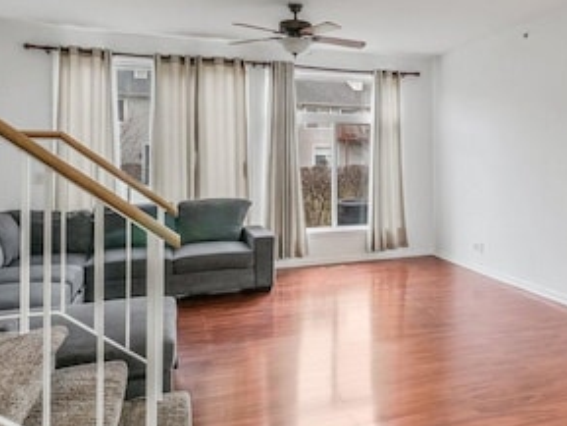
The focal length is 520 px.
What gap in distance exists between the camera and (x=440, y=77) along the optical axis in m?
6.54

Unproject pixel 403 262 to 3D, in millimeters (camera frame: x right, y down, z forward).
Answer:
(1580, 618, 6576)

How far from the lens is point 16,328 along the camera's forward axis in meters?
3.19

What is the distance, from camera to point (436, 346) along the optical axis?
3713mm

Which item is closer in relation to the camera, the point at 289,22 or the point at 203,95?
the point at 289,22

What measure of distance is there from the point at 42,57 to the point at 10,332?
392cm

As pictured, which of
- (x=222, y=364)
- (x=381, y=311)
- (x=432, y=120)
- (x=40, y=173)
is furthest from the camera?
(x=432, y=120)

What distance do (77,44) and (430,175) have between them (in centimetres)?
440

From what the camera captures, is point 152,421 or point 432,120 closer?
point 152,421

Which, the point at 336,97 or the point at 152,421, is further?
the point at 336,97

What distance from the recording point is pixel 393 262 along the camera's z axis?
260 inches

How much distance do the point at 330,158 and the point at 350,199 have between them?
62cm

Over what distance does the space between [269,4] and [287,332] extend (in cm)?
279

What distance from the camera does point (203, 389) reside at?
3.39m

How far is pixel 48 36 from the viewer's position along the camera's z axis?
5.98m

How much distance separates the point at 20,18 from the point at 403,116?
4.26 m

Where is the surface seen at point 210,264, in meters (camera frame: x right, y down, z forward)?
(-0.61, 0.46, 5.38)

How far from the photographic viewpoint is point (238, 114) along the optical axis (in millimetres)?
6222

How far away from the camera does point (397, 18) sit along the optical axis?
15.9 ft

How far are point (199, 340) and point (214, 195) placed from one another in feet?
7.55

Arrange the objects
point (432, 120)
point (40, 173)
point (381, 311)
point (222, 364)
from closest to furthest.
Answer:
point (222, 364), point (381, 311), point (40, 173), point (432, 120)

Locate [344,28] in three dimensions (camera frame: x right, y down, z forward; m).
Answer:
(0.66, -1.94, 5.28)

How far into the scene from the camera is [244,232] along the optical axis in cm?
587
